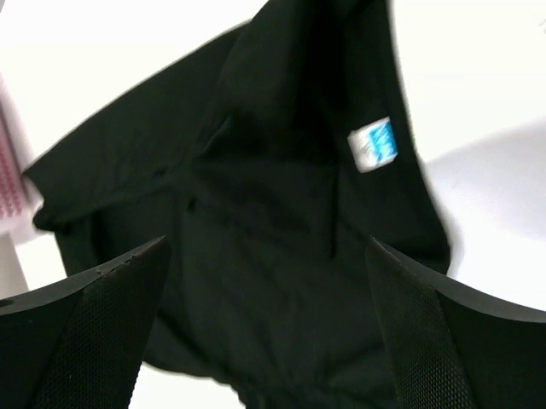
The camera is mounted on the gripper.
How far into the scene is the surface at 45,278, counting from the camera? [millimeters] 599 mm.
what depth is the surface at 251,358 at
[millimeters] 313 mm.
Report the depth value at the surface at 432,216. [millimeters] 198 mm.
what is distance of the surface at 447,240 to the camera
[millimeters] 197 mm.
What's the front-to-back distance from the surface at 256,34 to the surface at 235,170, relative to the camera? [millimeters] 71 mm.
